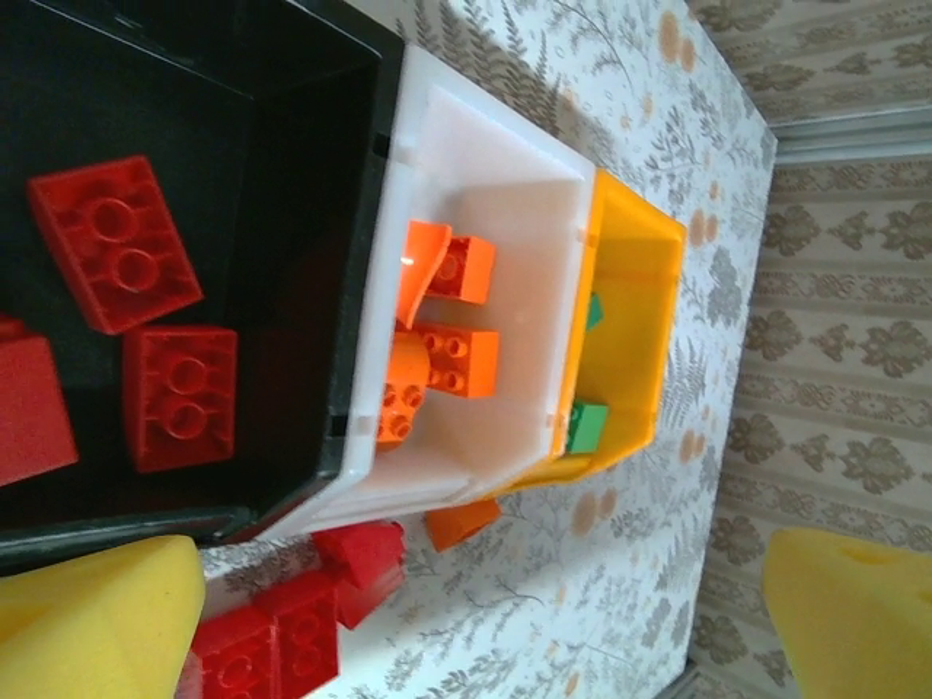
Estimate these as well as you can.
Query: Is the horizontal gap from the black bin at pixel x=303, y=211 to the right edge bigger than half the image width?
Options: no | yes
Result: yes
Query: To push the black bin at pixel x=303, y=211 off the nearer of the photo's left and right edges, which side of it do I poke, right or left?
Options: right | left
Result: right
